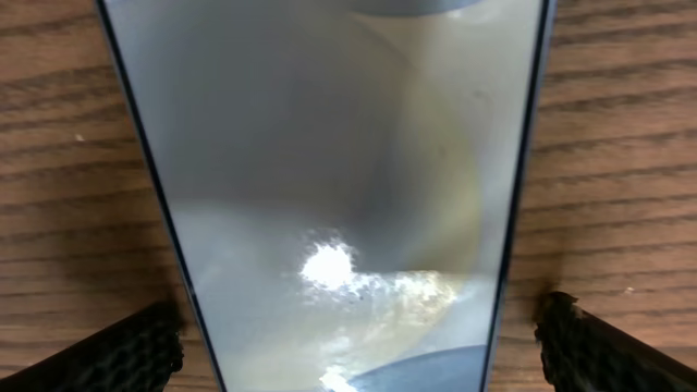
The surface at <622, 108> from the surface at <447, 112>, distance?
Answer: 4.0cm
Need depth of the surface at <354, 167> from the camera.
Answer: 7.3cm
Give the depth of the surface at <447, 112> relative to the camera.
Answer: 6.9cm
